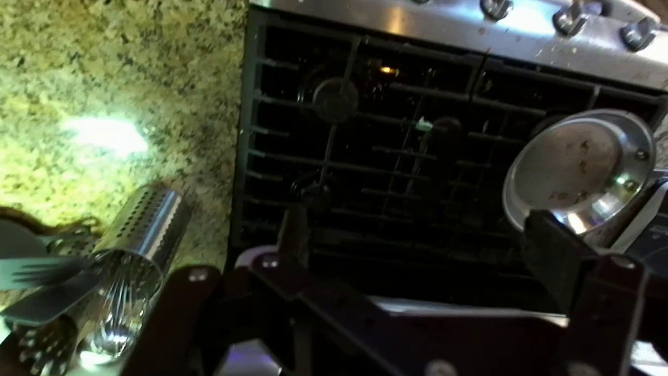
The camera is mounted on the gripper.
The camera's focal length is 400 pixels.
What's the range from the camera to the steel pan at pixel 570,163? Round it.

79 centimetres

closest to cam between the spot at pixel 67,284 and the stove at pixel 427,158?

the spot at pixel 67,284

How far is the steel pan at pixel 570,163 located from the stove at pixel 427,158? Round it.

29 centimetres

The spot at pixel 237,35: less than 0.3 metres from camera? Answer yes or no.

no

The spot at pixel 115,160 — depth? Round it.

76 centimetres

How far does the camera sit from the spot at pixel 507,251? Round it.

92 centimetres

